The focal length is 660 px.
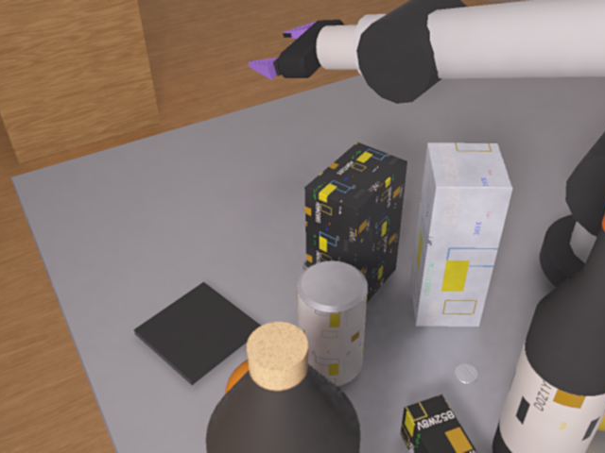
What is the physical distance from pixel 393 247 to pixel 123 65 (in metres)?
1.652

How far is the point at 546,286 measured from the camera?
2.525 ft

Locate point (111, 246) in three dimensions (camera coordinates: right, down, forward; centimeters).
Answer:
(-24.1, 2.6, 83.7)

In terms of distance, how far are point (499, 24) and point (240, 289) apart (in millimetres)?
414

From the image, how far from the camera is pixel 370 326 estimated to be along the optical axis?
731mm

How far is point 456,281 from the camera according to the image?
0.679m

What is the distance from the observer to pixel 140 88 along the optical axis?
2.233 meters

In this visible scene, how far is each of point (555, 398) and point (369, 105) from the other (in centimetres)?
67.9

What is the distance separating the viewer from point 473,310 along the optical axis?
708mm

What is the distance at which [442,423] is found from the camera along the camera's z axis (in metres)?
0.585

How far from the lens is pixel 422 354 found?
2.296 ft

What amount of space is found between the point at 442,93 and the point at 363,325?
59.8cm

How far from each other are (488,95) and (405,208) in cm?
34.0

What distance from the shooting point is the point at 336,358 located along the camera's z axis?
636 millimetres

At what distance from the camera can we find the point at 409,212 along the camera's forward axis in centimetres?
87.5

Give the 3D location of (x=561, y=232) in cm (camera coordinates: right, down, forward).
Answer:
(31.5, 0.7, 78.8)

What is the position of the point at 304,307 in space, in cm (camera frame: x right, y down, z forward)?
(0.2, 7.4, 60.5)

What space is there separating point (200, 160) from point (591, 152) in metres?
0.539
